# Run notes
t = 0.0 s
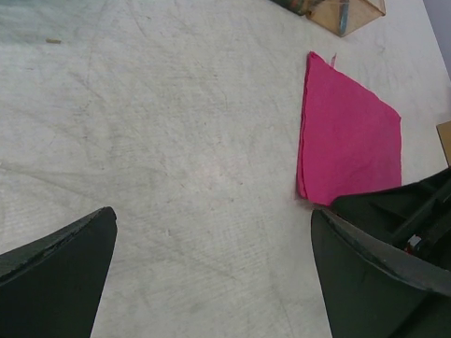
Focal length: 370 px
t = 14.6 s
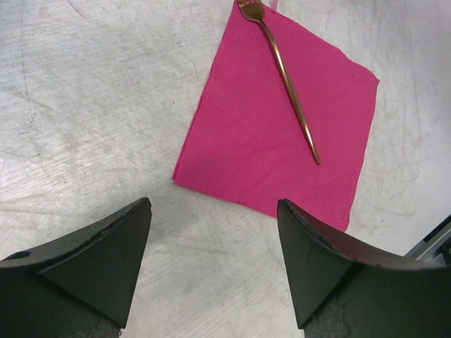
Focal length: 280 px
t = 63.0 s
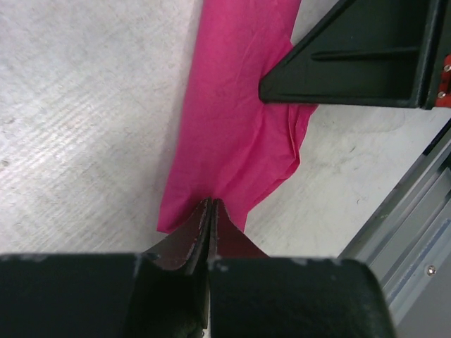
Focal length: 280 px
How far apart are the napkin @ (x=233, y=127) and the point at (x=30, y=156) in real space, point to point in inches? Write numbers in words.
Four inches
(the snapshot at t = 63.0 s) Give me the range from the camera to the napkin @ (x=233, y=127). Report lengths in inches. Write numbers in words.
Six inches
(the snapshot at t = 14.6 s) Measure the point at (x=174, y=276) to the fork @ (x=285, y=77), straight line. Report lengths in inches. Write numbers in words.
Eight inches
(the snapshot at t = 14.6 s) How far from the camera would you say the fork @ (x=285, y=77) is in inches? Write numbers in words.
Eleven inches
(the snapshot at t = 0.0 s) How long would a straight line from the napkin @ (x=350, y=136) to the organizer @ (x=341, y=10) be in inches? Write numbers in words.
Six inches
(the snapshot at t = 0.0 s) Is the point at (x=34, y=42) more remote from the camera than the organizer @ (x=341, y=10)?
No
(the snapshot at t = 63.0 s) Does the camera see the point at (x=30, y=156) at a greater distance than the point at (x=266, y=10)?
No
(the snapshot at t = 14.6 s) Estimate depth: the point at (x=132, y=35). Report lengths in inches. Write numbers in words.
Nine inches
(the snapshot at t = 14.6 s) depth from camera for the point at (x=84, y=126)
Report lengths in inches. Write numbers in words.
Eight inches
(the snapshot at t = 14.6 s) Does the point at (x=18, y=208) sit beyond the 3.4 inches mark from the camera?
Yes
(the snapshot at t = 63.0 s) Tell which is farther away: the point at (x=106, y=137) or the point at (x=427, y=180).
The point at (x=427, y=180)
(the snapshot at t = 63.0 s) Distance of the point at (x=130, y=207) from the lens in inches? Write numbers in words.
Six inches
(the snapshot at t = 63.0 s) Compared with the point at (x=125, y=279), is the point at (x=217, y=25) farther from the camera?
Yes
